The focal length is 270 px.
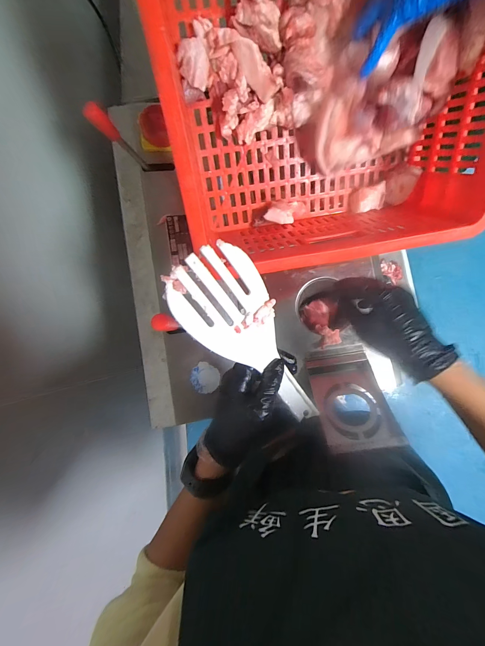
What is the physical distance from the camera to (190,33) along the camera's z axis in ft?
1.176

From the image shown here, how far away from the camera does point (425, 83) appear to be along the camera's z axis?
0.340 meters

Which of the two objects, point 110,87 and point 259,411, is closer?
point 259,411

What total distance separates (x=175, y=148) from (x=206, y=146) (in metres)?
0.168

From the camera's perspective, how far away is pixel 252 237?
0.448 meters

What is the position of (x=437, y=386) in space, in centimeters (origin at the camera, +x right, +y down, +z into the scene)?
(21.9, 7.1, 30.5)

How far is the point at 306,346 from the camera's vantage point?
20.77 inches

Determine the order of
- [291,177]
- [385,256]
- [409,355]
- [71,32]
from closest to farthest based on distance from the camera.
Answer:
[409,355] → [291,177] → [71,32] → [385,256]

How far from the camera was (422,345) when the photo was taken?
29.1cm

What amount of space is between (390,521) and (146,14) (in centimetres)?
45.4

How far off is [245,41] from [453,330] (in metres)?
1.362

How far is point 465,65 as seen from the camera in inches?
13.24

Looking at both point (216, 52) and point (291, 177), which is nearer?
point (216, 52)

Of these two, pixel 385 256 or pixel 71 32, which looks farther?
pixel 385 256

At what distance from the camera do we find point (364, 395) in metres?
0.476

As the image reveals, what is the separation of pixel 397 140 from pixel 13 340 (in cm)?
67.9

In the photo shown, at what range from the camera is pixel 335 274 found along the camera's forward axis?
1.671 ft

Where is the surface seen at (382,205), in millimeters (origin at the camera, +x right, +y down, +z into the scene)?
(250, -211, 486)

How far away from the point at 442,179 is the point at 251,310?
0.403 metres

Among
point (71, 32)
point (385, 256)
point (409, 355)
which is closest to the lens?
point (409, 355)

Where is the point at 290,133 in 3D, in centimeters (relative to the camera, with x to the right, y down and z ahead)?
(7.6, -30.4, 43.4)

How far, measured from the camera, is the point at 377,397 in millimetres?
455

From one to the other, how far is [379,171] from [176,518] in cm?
61.6
